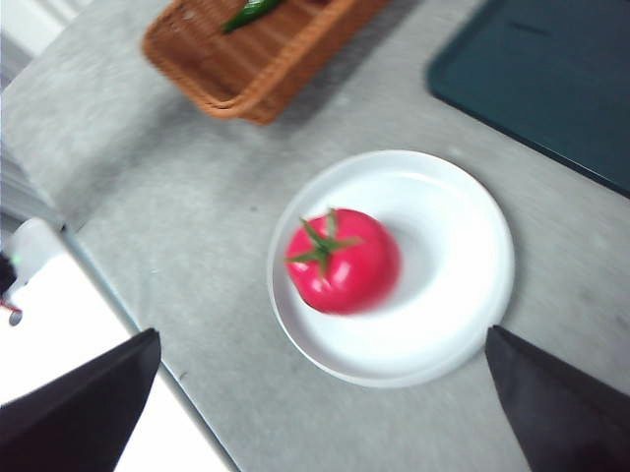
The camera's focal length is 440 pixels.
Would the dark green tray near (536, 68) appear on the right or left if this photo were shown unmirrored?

Right.

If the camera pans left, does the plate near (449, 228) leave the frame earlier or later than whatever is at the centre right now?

Earlier.

